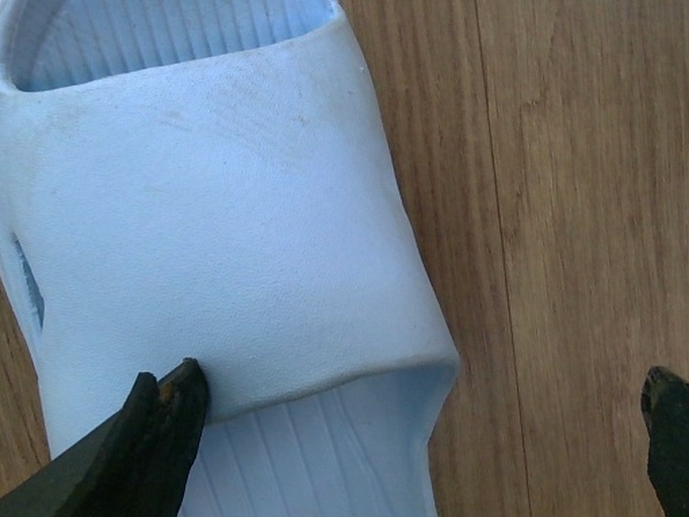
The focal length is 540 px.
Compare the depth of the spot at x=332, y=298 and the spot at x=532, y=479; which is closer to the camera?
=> spot at x=332, y=298
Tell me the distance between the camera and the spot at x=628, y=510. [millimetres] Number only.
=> 198
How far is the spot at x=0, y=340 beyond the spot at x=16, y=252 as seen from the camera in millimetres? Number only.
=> 20
